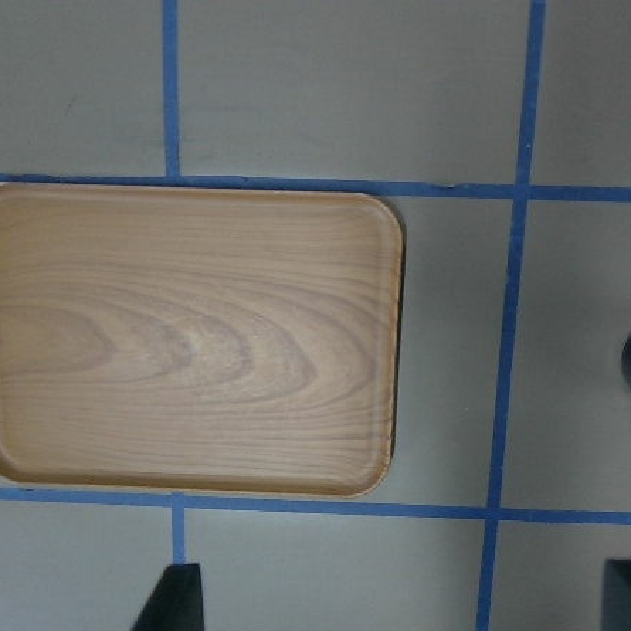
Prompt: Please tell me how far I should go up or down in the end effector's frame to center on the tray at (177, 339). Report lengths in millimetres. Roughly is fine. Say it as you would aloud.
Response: twenty-six millimetres up

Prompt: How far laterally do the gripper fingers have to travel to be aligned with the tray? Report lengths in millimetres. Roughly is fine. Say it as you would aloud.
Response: one hundred thirty-five millimetres left

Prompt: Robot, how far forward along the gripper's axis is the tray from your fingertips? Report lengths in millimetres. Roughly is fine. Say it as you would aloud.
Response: three hundred twenty millimetres

